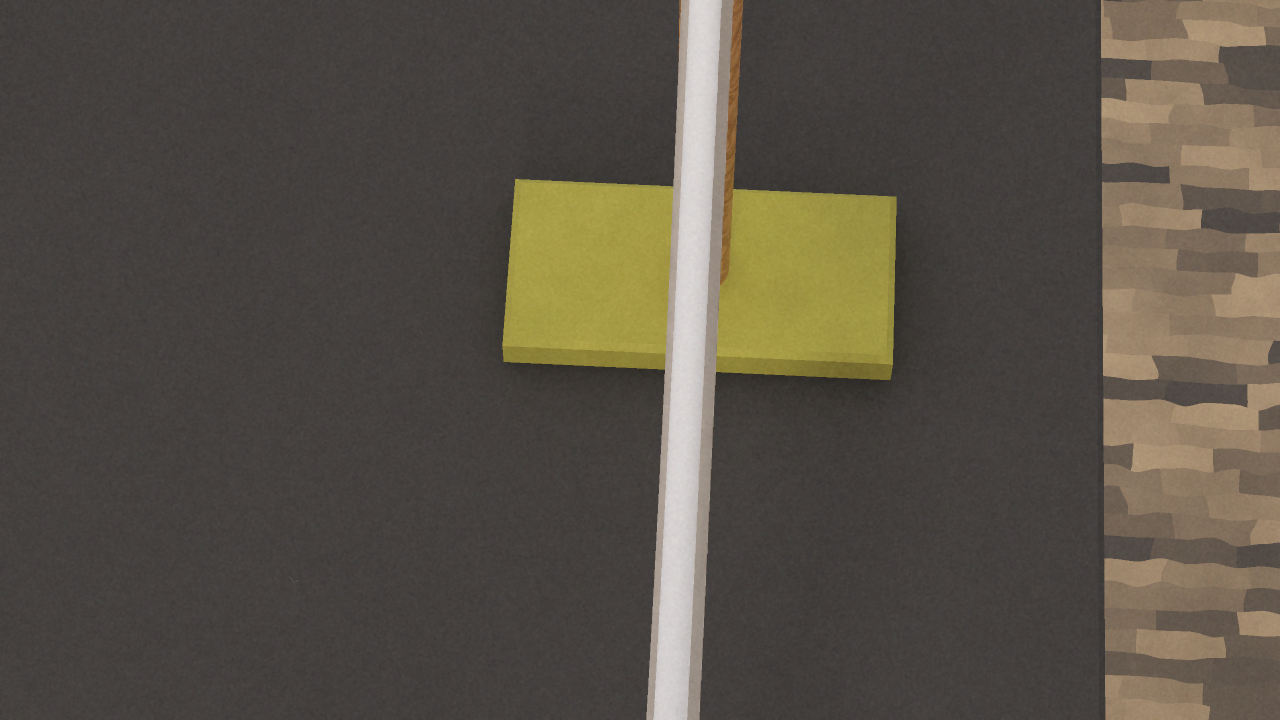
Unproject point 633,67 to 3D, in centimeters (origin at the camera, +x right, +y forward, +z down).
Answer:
(-0.2, 104.3, -9.0)

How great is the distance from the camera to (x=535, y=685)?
95.6 centimetres

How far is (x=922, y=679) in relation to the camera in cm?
95.7

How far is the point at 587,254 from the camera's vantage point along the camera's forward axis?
99.8cm

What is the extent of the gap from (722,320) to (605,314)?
0.113 ft

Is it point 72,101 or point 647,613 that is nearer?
point 647,613

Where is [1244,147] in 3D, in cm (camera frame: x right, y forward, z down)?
(34.1, 190.1, -12.0)

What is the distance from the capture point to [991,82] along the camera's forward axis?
3.413 ft

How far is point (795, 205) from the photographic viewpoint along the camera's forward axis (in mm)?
1005

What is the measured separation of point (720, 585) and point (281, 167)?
19.0cm

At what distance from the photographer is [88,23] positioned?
3.443 feet

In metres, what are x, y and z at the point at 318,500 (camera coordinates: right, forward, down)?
(-0.094, 0.981, 0.041)

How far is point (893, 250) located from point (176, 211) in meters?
0.22

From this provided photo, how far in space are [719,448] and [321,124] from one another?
0.16 metres

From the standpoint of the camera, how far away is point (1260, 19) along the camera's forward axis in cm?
193.7

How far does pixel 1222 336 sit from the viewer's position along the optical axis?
6.073ft

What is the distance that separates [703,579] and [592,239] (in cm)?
28.9

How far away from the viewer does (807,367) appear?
990 millimetres

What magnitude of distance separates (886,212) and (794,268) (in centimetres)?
3.3
